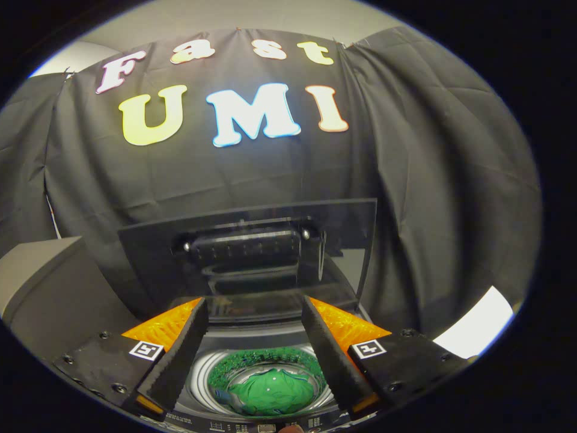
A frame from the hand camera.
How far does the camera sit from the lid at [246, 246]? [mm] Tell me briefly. About 213 millimetres.
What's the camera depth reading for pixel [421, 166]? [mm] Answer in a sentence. That's 653 millimetres.
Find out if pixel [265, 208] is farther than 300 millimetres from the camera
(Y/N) N.
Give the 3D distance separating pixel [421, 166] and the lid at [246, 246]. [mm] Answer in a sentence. I'd say 796 millimetres.
